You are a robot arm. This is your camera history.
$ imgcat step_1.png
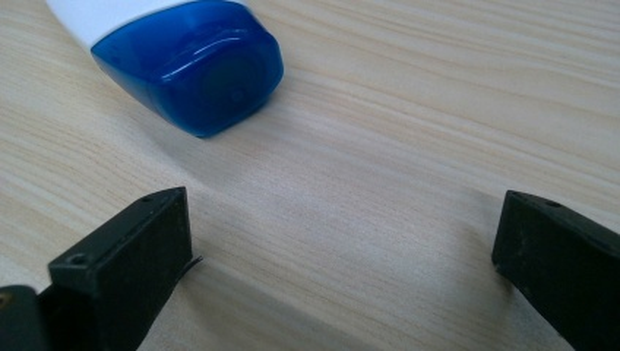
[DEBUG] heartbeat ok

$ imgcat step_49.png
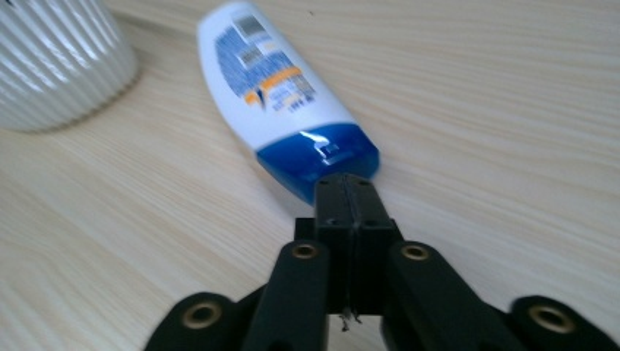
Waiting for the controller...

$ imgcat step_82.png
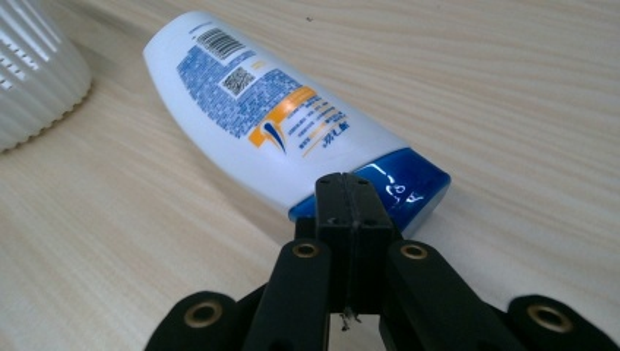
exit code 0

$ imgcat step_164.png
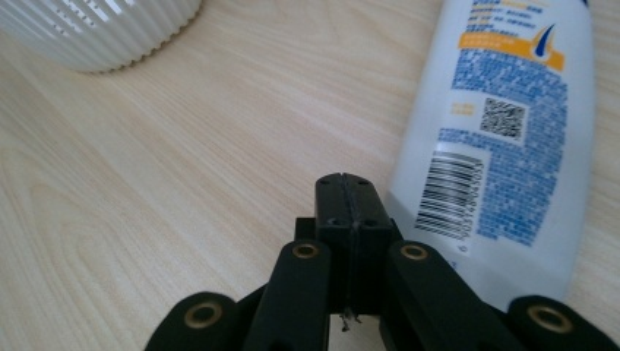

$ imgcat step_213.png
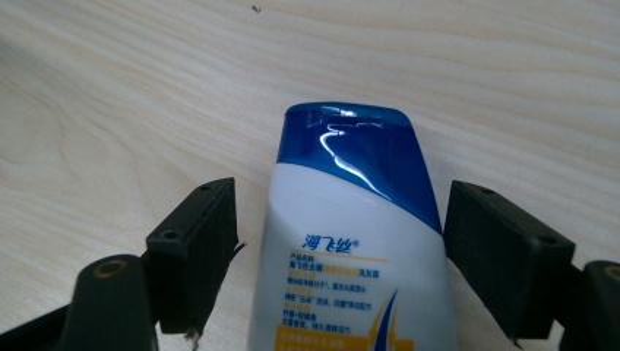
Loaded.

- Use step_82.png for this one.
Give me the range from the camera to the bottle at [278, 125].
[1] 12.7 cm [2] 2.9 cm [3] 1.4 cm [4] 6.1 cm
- 1
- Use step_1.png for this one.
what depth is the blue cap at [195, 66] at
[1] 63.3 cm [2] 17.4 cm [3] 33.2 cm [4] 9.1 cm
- 4
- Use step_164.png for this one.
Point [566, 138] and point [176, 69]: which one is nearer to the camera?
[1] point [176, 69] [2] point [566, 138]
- 2
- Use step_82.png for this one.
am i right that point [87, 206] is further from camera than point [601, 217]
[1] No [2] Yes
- 2
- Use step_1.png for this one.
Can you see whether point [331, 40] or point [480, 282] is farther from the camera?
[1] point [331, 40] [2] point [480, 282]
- 1
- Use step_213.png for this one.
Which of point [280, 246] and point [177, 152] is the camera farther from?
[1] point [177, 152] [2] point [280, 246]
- 1
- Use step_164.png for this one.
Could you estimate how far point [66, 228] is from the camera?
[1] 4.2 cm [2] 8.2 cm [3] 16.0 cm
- 3
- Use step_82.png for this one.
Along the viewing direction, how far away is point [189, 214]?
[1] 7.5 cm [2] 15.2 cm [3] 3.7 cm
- 2
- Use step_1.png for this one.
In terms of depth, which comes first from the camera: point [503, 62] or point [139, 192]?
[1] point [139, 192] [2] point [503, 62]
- 1
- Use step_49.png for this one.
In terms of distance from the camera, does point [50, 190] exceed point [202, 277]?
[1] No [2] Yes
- 2
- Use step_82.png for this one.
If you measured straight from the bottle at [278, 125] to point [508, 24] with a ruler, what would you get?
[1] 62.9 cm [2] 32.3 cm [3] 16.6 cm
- 3
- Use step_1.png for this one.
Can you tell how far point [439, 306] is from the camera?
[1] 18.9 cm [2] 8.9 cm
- 2
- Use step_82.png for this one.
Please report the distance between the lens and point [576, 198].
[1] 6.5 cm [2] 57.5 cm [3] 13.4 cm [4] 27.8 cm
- 3
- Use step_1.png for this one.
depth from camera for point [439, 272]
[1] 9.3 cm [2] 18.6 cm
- 1
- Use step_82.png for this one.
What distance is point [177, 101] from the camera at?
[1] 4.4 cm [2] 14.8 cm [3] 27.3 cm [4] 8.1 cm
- 2
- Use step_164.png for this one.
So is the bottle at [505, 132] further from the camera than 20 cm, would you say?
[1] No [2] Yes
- 1
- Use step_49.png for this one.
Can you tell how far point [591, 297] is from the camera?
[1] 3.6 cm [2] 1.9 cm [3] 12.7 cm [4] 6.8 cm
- 3
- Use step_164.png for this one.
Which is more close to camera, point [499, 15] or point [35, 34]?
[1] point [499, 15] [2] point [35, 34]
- 1
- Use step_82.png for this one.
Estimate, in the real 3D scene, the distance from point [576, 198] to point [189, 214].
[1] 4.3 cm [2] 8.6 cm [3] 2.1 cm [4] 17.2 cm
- 4
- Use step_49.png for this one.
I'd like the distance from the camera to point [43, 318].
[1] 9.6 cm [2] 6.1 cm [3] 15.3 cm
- 3
